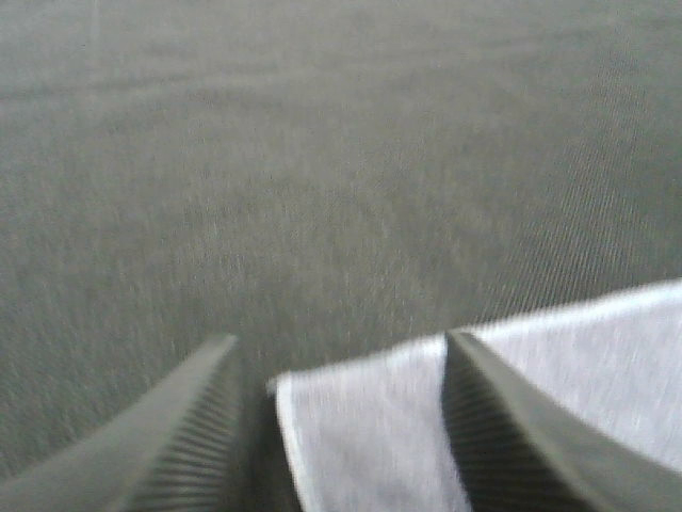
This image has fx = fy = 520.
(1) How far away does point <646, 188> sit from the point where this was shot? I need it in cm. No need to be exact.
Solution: 26cm
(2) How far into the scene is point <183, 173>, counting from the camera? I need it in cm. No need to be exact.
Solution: 26cm
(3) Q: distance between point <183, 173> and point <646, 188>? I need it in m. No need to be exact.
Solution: 0.23m
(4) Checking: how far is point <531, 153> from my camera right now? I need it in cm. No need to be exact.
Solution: 28cm
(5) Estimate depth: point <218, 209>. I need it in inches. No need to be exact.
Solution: 10in
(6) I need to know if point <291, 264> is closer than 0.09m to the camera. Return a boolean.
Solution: false
